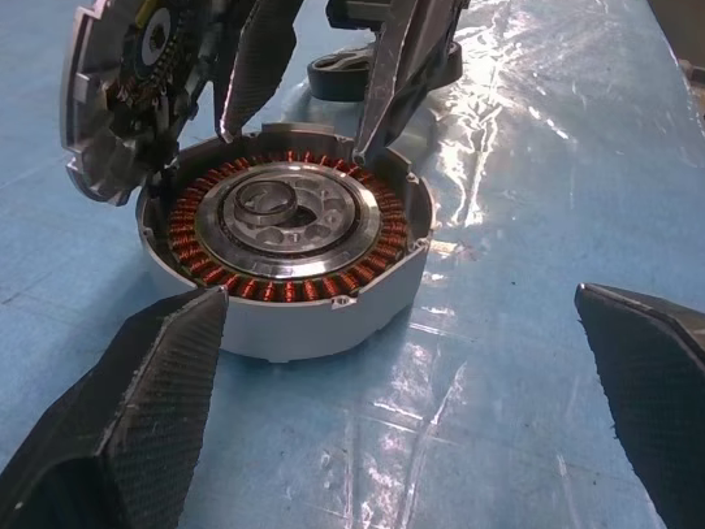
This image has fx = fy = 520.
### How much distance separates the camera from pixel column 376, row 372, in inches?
6.1 in.

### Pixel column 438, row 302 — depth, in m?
0.177 m.

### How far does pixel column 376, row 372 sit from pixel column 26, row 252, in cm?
13.7 cm.

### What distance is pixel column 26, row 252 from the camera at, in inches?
7.3 in.

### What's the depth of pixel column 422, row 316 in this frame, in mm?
172 mm.

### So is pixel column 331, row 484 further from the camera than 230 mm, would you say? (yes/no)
No.

